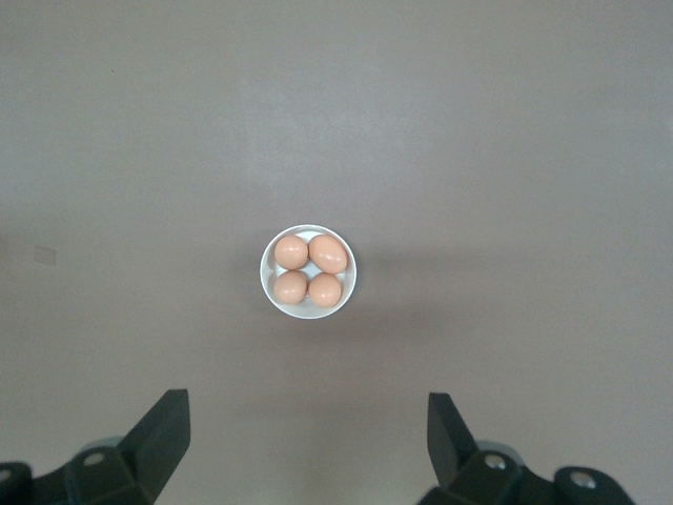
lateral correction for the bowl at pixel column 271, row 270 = Left: 2.8 inches.
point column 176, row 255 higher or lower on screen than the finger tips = Higher.
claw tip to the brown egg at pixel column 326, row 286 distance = 13.5 inches.
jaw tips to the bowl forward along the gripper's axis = 14.2 inches.
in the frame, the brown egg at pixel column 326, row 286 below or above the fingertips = Above.
